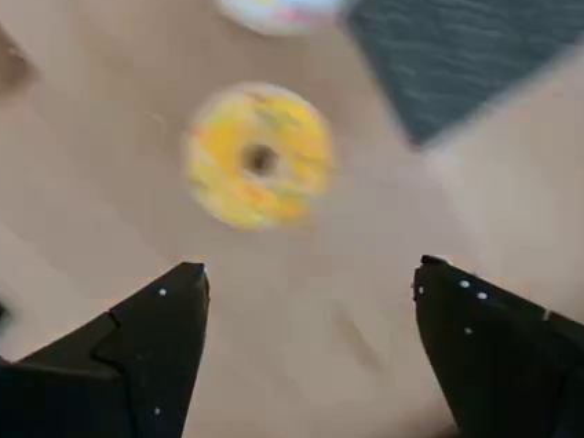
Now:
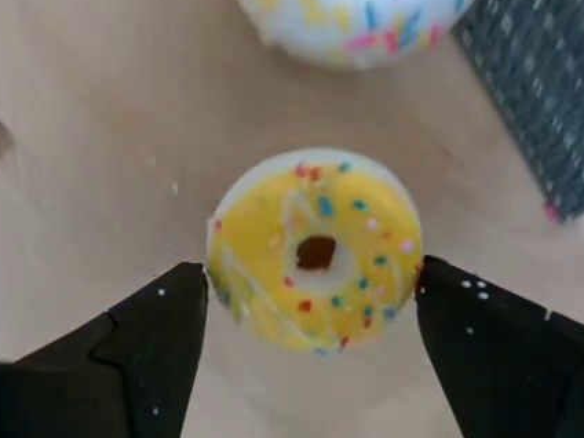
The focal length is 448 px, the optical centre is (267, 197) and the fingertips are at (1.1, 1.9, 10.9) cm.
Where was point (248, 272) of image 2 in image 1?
[219, 168]
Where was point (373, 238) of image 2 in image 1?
[301, 149]
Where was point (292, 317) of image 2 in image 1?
[250, 201]
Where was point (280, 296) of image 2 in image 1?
[241, 186]
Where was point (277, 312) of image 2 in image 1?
[240, 197]
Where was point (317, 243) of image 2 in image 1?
[263, 151]
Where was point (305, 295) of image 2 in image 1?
[257, 186]
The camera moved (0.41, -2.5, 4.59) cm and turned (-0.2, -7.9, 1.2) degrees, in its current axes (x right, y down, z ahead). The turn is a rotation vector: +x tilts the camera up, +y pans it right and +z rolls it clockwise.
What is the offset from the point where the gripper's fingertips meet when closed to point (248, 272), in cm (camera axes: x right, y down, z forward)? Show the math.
Same point in image 1: (219, 168)
Lens distortion: small
With the camera's turn undone = (219, 168) rotated by (0.2, 7.9, -1.2) degrees = (280, 167)
Shift in y = 167 - 272 = -105 px
Pixels from centre = 167 - 197 = -30 px
Depth = (focal length · move down - pixels from centre · move ahead) / shift = (448 · (-2.5) - (-30) · 4.59) / (-105) = (-1120 - (-137.7)) / (-105) = -982.3 / (-105) = 9.4 cm
Right of the camera = (x - centre x) · depth / focal length = (248 - 267) · 9.4 / 448 = -0.4 cm
Down from the camera = (y - centre y) · depth / focal length = (272 - 197) · 9.4 / 448 = 1.6 cm
From the fingertips = (right, down, depth) - fingertips = (-0.4, 1.6, 9.4) - (1.1, 1.9, 10.9) = (-1.5, -0.3, -1.5) cm
Between the fingers? yes
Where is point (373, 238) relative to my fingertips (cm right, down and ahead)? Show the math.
Same point in image 1: (301, 149)
Lens distortion: small
With the camera's turn undone = (301, 149) rotated by (0.2, 7.9, -1.2) degrees = (363, 145)
Shift in y = 145 - 238 = -93 px
Pixels from centre = 145 - 197 = -52 px
Depth = (focal length · move down - pixels from centre · move ahead) / shift = (448 · (-2.5) - (-52) · 4.59) / (-93) = (-1120 - (-238.68)) / (-93) = -881.32 / (-93) = 9.5 cm
Right of the camera = (x - centre x) · depth / focal length = (373 - 267) · 9.5 / 448 = 2.2 cm
Down from the camera = (y - centre y) · depth / focal length = (238 - 197) · 9.5 / 448 = 0.9 cm
From the fingertips = (right, down, depth) - fingertips = (2.2, 0.9, 9.5) - (1.1, 1.9, 10.9) = (1.1, -1.0, -1.4) cm
Between the fingers? maybe
